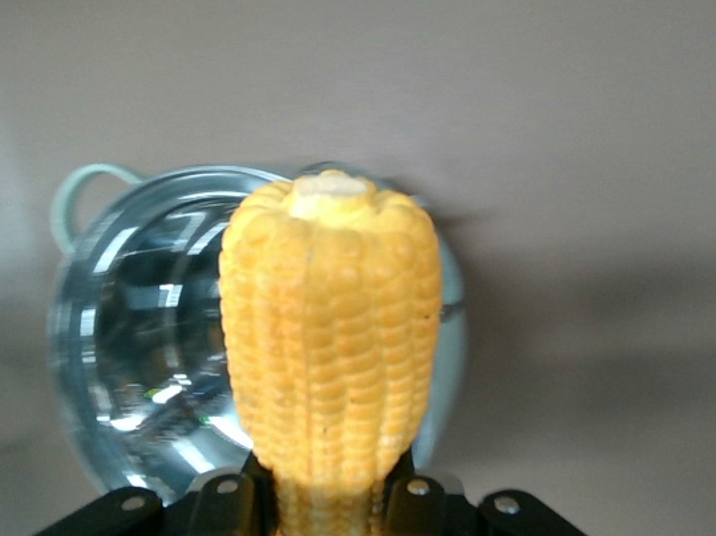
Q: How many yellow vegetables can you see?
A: Just one
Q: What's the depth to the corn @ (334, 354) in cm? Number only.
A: 10.0
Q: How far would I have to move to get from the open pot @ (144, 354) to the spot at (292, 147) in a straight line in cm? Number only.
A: 18.4
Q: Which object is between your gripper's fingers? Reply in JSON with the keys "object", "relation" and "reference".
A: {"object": "corn cob", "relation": "between", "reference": "gripper fingers"}
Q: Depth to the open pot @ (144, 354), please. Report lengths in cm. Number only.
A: 33.3
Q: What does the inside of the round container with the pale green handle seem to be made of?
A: Shiny metal
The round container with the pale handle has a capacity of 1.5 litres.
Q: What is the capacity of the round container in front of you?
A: The round container has a capacity of 1.5 litres.
